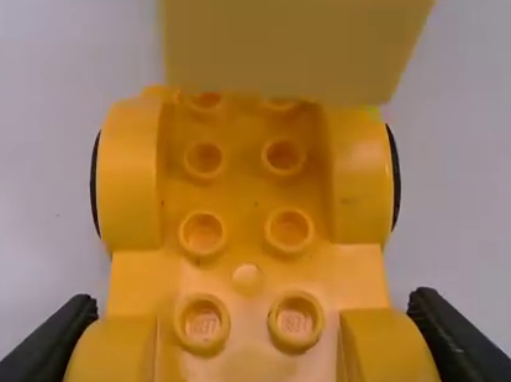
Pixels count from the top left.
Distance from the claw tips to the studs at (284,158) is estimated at 3.3 centimeters.
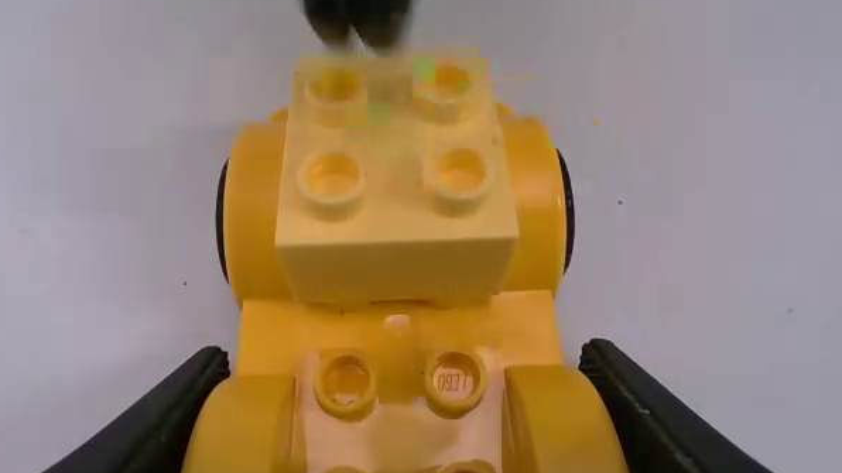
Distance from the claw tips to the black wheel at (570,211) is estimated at 4.1 centimeters.
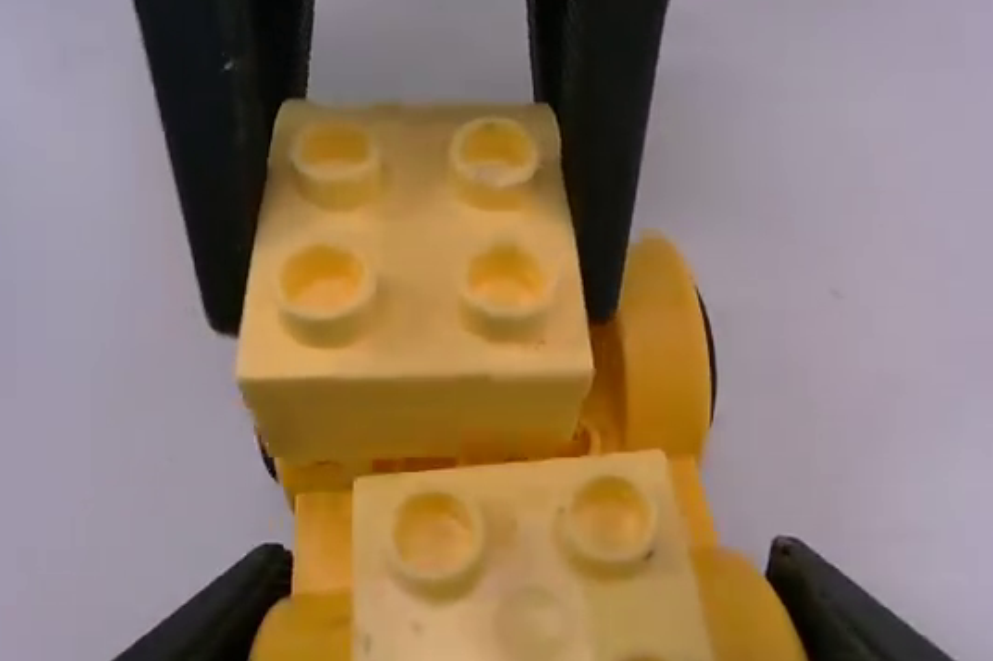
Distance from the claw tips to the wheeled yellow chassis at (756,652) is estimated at 3.4 centimeters.
